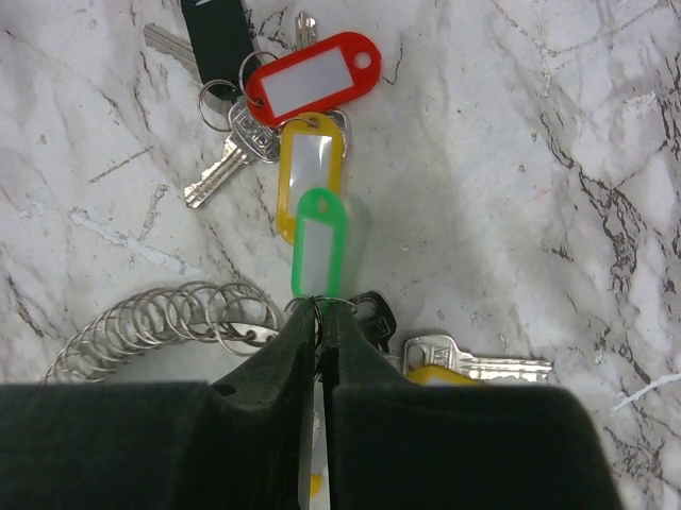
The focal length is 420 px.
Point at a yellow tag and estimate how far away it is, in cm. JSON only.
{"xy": [311, 158], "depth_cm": 14.8}
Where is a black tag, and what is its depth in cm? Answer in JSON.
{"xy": [216, 21], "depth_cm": 14.9}
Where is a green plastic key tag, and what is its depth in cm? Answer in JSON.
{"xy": [320, 220], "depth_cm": 14.5}
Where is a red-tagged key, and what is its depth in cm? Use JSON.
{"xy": [336, 69], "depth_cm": 14.4}
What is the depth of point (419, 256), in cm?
15.2
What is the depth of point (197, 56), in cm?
15.1
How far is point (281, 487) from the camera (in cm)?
6.3
